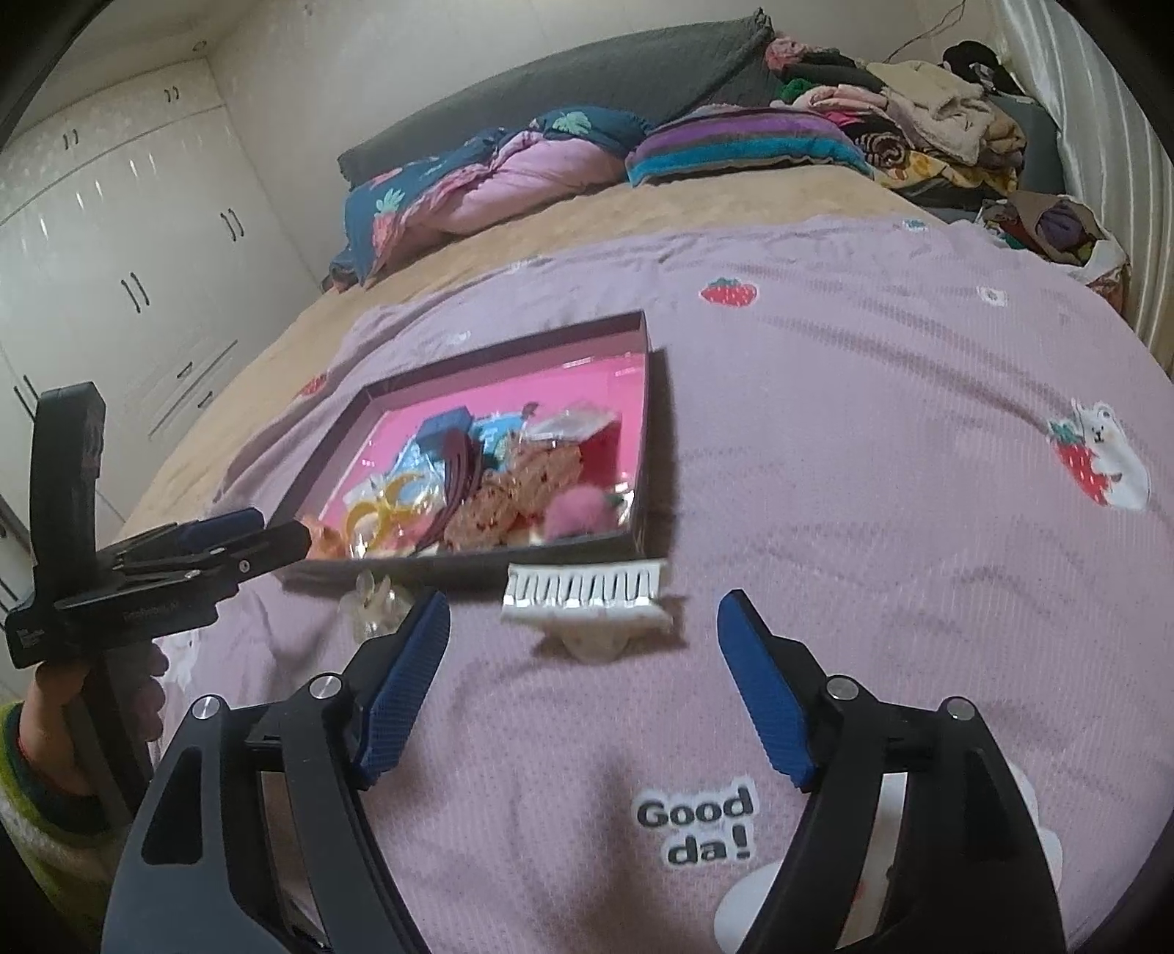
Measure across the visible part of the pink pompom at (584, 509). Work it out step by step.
Real span ≈ 3.5 cm
Edges: (544, 516), (612, 505)
Span in pixels = √((612 − 544)² + (516 − 505)²) = 69 px
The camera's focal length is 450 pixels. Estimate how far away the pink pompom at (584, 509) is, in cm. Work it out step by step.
Depth = focal length × real span ÷ span in pixels = 450 × 3.5 ÷ 69 = 22.8 cm
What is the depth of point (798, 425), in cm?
25.1
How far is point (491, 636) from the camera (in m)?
0.219
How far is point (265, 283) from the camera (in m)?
2.018
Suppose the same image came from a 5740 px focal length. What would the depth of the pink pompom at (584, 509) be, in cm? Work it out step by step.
Depth = focal length × real span ÷ span in pixels = 5740 × 3.5 ÷ 69 = 291.2 cm
